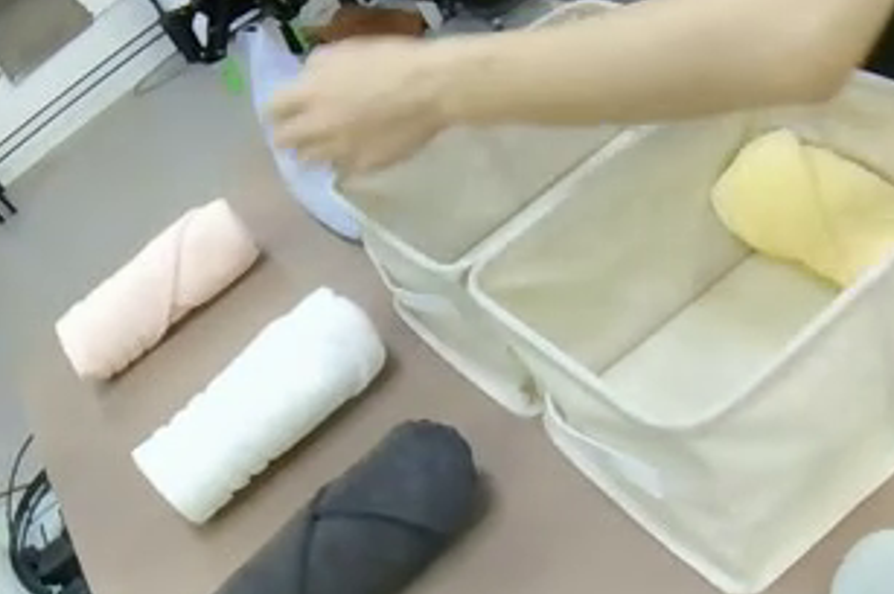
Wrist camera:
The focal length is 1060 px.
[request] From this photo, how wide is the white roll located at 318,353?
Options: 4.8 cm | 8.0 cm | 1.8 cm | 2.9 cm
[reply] 8.0 cm
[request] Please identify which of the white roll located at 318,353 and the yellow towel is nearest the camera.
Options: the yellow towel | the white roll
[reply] the yellow towel
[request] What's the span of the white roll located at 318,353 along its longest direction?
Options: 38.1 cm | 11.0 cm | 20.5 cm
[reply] 20.5 cm
